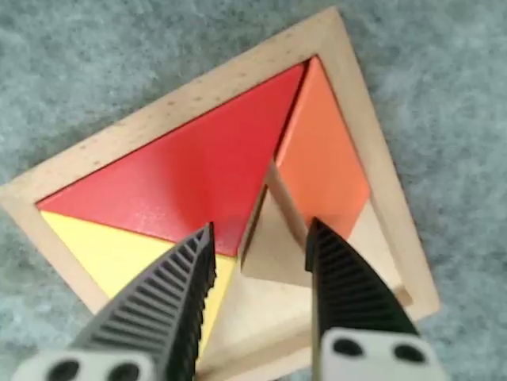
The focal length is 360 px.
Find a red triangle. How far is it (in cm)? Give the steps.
Location: (196, 176)
Edges: (169, 133), (233, 255)
Apparent size = sqrt((233 - 169)**2 + (255 - 133)**2) = 138 px
Actual size ~ 4.9 cm
Distance from the camera = focal length * actual size / apparent size = 360 * 4.9 / 138 = 12.8 cm
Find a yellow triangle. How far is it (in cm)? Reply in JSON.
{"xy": [113, 254], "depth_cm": 12.8}
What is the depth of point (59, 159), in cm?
11.5
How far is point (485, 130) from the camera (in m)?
0.128
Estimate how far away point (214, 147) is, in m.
0.116
